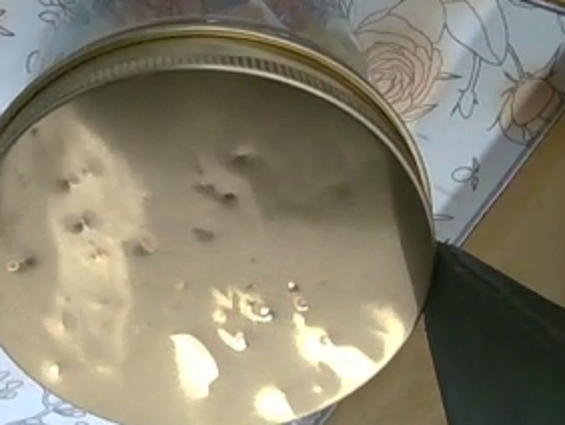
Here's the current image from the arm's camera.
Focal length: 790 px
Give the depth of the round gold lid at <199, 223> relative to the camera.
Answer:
Depth: 13.0 cm.
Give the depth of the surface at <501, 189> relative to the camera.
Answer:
Depth: 21.6 cm.
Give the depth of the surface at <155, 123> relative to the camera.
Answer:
Depth: 12.0 cm.
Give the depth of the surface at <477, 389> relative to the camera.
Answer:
Depth: 12.5 cm.
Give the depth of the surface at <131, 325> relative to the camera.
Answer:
Depth: 13.9 cm.
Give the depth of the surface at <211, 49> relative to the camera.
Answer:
Depth: 11.9 cm.
